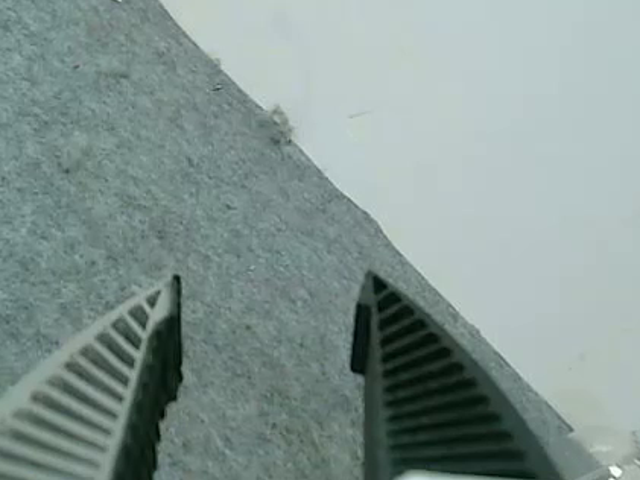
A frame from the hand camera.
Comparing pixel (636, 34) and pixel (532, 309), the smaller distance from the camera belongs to pixel (636, 34).
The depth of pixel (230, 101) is 446 mm.
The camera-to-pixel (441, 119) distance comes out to 485 mm.
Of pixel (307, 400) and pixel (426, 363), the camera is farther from pixel (307, 400).
